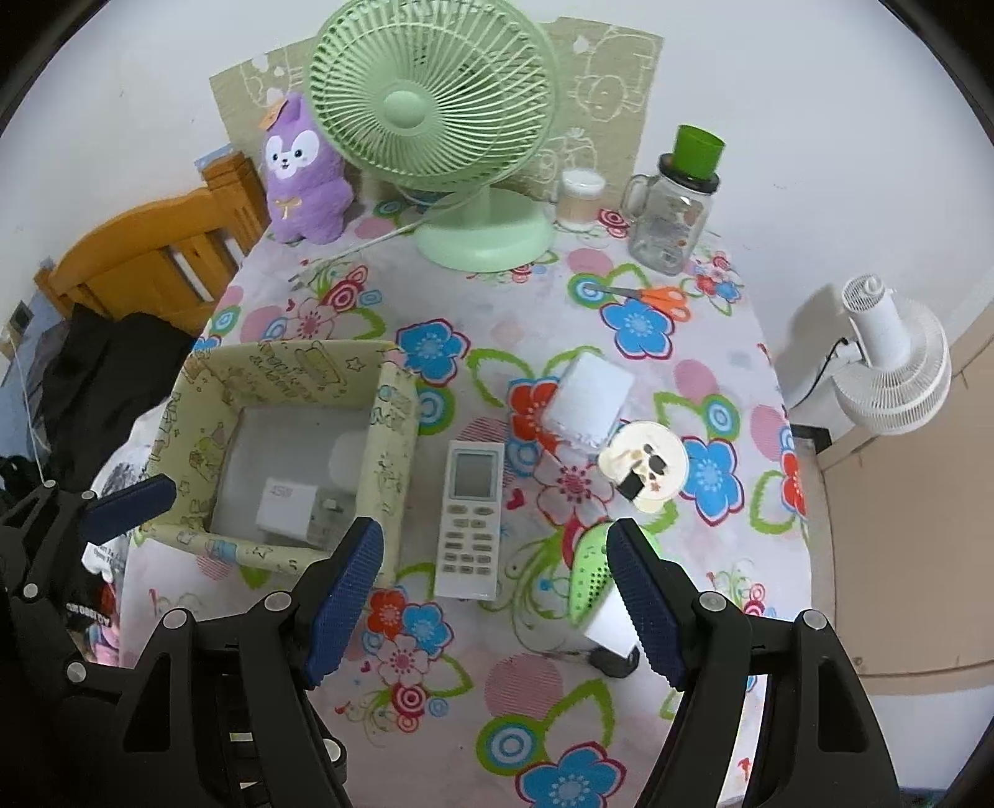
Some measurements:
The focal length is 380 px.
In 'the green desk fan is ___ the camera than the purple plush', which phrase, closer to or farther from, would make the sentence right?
closer to
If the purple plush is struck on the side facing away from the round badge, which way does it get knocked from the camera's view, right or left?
right
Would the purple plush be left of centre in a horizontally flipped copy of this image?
no
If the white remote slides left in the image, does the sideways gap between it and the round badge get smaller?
no
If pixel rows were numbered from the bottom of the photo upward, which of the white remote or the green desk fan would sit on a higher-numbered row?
the green desk fan
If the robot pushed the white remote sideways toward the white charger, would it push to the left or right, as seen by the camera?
left
